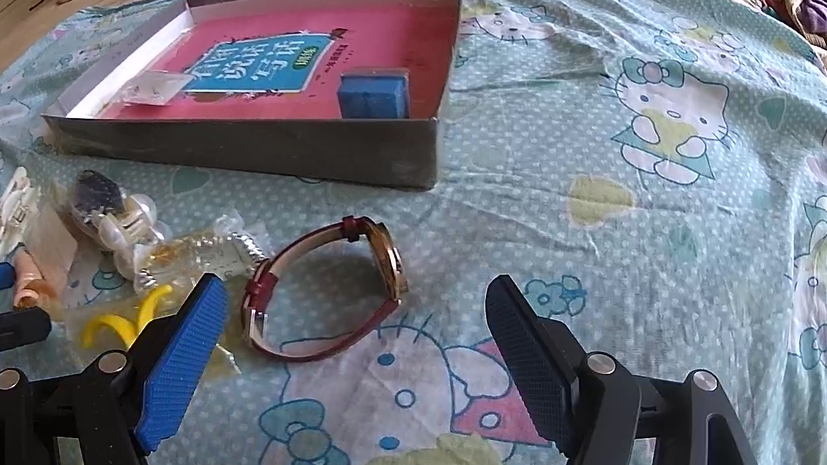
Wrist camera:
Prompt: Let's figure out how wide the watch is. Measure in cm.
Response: Probably around 4.9 centimetres.

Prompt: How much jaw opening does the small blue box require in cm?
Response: Best guess: 3.2 centimetres.

